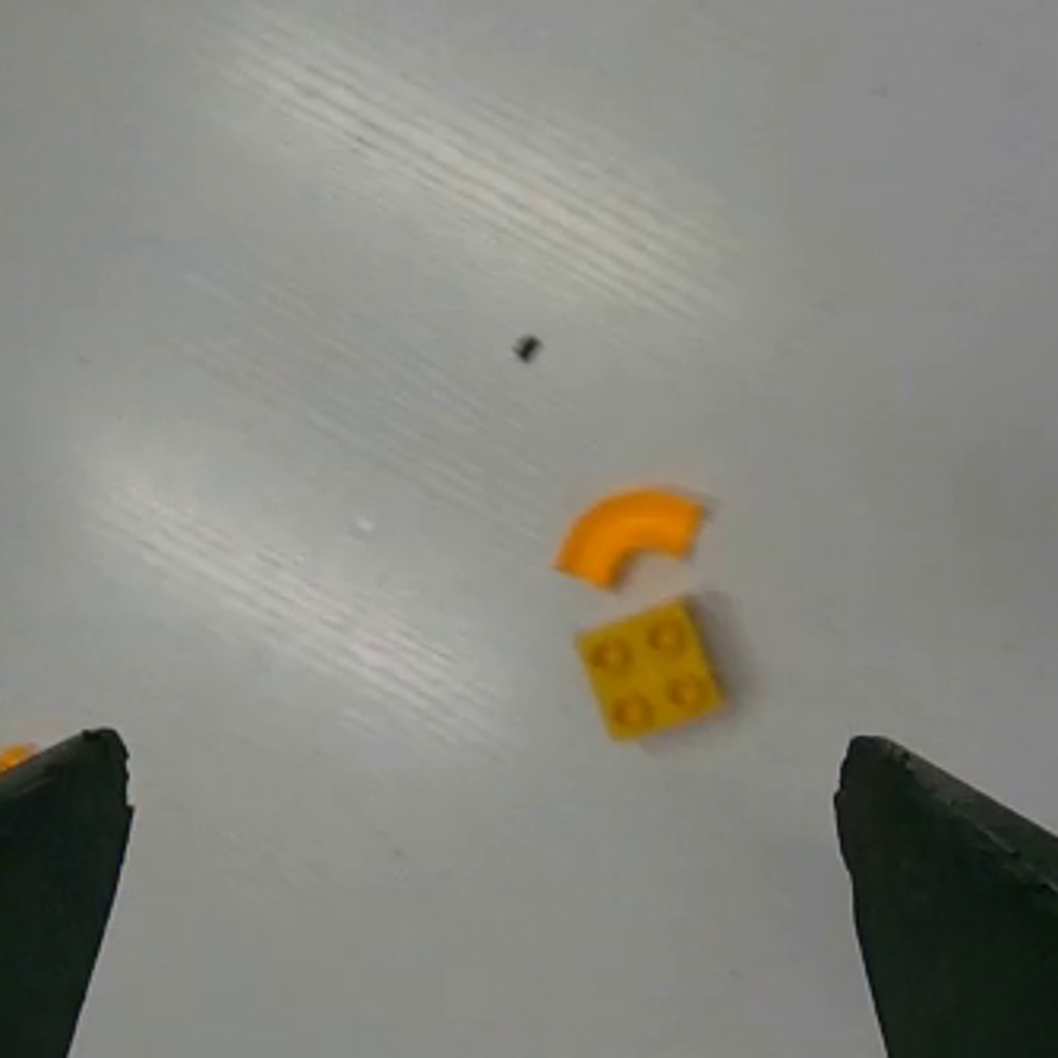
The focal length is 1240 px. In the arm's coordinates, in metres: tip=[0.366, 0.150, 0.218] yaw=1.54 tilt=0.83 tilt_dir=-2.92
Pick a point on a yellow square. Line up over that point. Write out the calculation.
Yellow square: pixel (649, 667)
Going straight down, the gripper lands at: (704, 617)
Error right in the picture: about -0.013 m
Error up in the picture: about -0.012 m
Picture right, in the arm's axes = (cos(yaw), sin(yaw)) = (cos(1.54), sin(1.54)) = (0.031, 1.000)
Picture up, in the arm's axes = (-sin(yaw), cos(yaw)) = (-1.000, 0.031)
Move = error right * picture right + error up * picture up = -0.013 * (0.031, 1.000) + (-0.012) * (-1.000, 0.031) = (0.012, -0.013) m
Target = tip + move = (0.366, 0.150) + (0.012, -0.013) = (0.378, 0.137) m
Length of the move = sqrt(0.012^2 + (-0.013)^2) = 0.018 m
Lined up before the move (within 0.02 m)? 0.018 < 0.02, so yes
